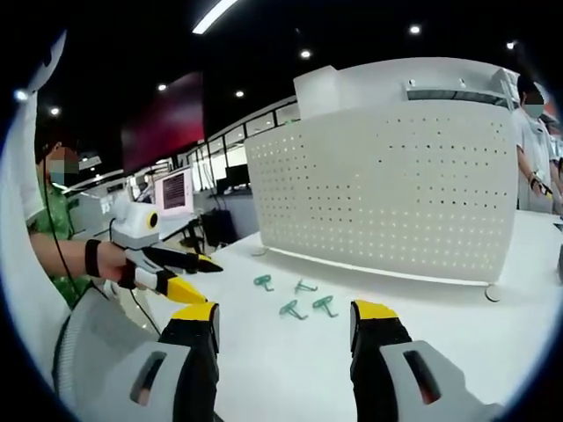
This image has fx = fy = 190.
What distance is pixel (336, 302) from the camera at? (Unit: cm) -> 33.2 centimeters.
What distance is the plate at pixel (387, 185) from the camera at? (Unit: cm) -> 32.5 centimeters.
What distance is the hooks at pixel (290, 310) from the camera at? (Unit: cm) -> 33.1 centimeters.
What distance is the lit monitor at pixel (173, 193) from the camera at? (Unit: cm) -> 80.5 centimeters.
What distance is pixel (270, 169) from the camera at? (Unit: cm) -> 51.4 centimeters.
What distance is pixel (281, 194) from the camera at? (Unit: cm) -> 51.6 centimeters.
